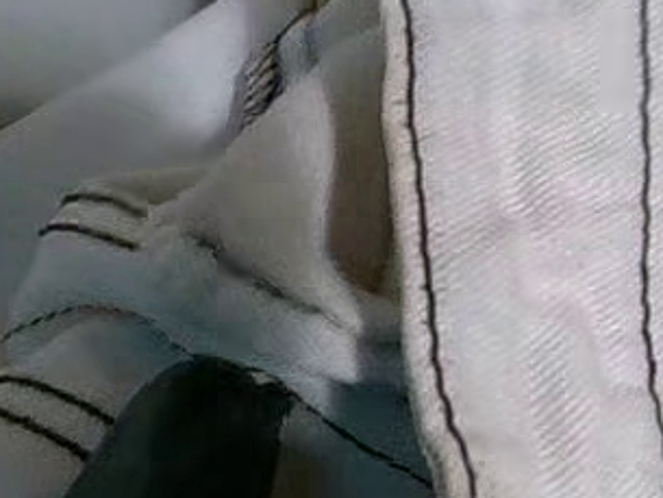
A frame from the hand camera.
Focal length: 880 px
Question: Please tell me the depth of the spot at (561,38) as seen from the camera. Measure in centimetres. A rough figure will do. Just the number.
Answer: 9

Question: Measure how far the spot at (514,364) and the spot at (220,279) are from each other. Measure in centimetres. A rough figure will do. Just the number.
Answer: 3

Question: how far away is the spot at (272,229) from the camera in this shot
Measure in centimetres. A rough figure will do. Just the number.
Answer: 9

